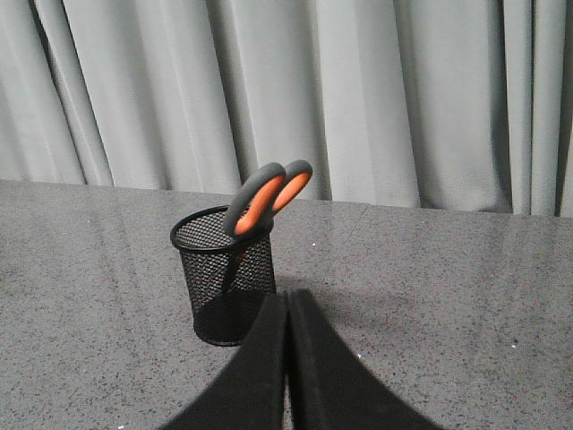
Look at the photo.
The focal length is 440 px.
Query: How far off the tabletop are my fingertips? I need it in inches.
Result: 6.9 inches.
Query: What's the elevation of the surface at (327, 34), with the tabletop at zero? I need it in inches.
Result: 9.1 inches.
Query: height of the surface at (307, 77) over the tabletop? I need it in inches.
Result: 6.9 inches.
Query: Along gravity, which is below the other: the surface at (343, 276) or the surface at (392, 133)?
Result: The surface at (343, 276).
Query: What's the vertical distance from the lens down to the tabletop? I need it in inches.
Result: 9.8 inches.
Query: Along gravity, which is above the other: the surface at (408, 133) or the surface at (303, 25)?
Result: The surface at (303, 25).
